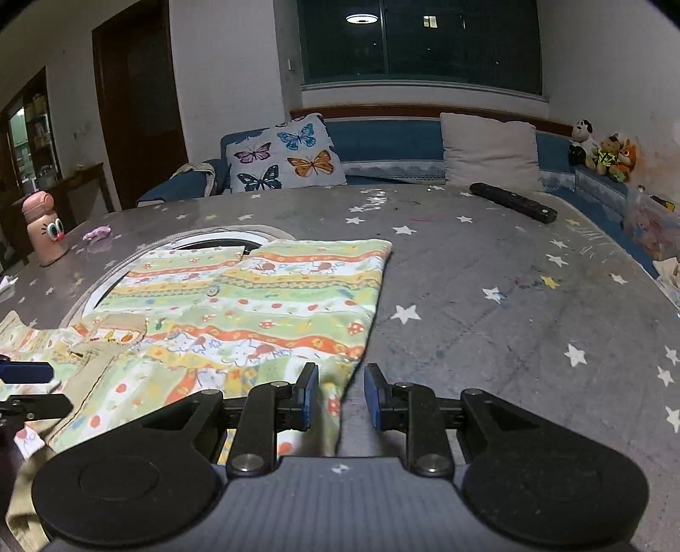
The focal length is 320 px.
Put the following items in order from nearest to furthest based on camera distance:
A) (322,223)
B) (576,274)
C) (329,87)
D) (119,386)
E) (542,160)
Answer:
(119,386) → (576,274) → (322,223) → (542,160) → (329,87)

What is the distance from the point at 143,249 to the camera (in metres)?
0.42

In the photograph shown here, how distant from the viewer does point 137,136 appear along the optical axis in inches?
80.80

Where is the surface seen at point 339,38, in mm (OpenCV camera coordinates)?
(-6, -2093, 1951)

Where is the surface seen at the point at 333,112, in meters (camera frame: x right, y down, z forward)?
(-0.044, -1.283, 1.965)

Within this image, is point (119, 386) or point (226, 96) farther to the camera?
point (226, 96)

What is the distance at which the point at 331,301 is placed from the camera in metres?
0.26

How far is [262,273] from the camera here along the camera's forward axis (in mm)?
324

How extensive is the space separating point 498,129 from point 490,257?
160.1cm

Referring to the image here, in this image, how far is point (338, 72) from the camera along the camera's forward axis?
6.999 feet

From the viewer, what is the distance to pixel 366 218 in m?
0.43

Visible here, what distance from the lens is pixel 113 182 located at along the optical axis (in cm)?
212.1

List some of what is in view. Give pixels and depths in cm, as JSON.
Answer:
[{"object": "grey star-print table", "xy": [488, 271], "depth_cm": 29.7}]

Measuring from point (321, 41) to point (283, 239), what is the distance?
2573 mm

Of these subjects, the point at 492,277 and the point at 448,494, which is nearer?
the point at 448,494

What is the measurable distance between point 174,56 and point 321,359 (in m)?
2.45

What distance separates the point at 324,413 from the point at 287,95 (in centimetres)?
219.3

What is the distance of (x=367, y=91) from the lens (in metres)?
2.07
